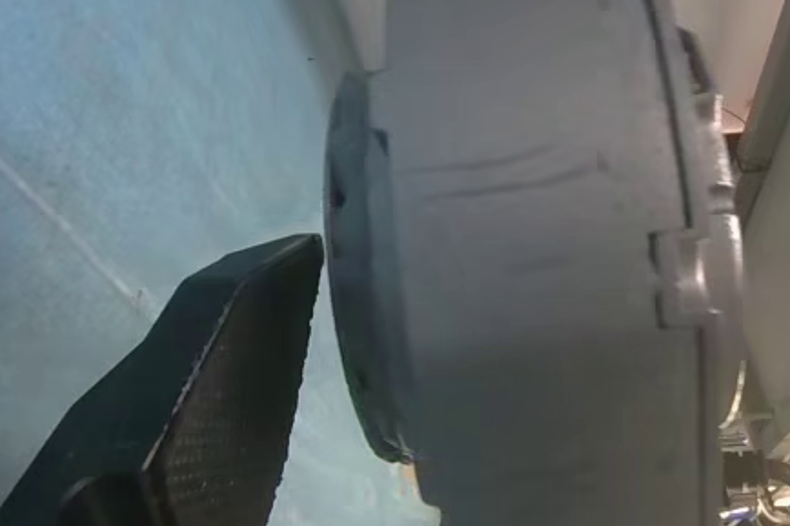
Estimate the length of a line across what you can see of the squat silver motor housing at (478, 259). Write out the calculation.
True size ≈ 4.5 cm
Opposite edges: (330, 269), (738, 244)
Size in the image = √((738 - 330)² + (269 - 244)²) = 409 px
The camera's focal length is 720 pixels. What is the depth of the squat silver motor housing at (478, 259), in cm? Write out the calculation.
Distance = focal length × true size / size in the image = 720 × 4.5 / 409 = 7.9 cm
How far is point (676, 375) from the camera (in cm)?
7.5
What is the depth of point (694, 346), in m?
0.074
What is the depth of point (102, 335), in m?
0.188
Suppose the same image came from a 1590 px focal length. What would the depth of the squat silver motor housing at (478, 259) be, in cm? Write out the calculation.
Distance = focal length × true size / size in the image = 1590 × 4.5 / 409 = 17.5 cm
